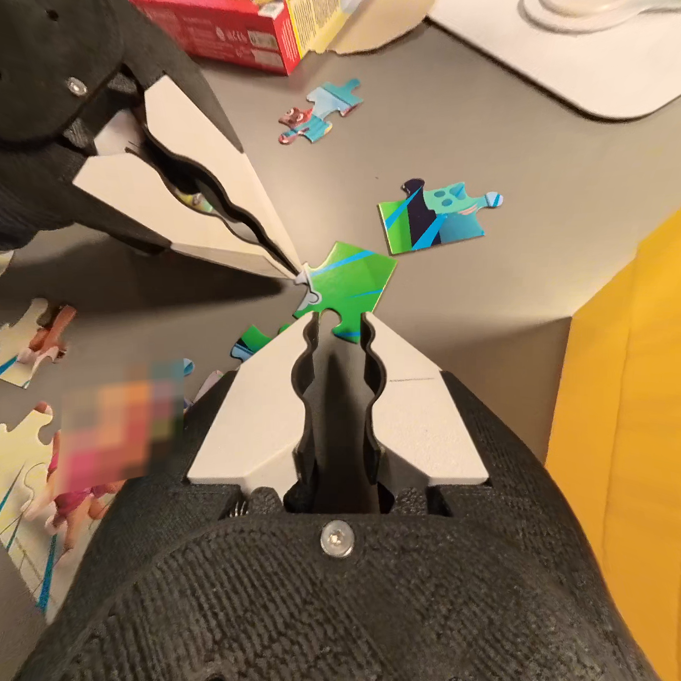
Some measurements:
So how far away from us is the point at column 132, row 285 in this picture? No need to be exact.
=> 20 centimeters
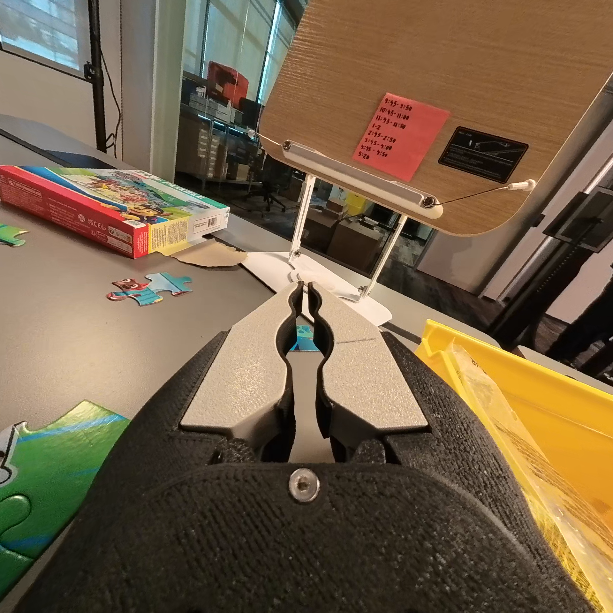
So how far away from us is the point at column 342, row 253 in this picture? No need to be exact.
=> 283 centimeters
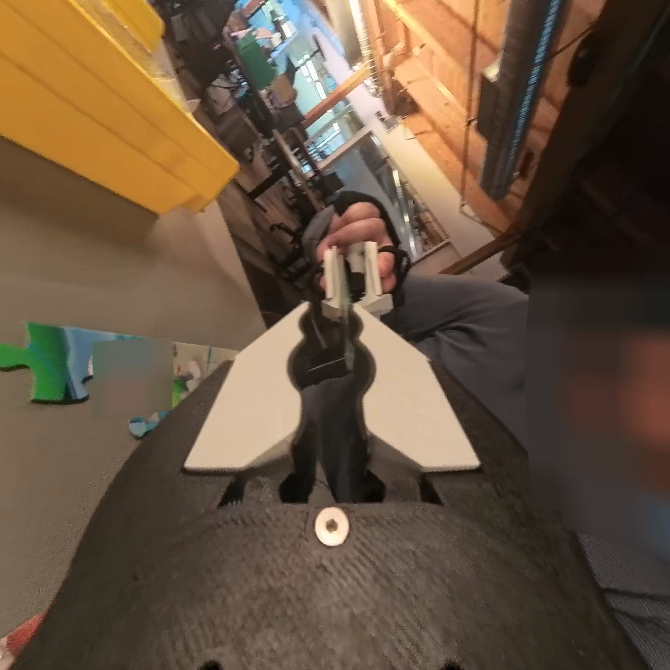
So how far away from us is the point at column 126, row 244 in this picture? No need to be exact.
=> 24 centimeters
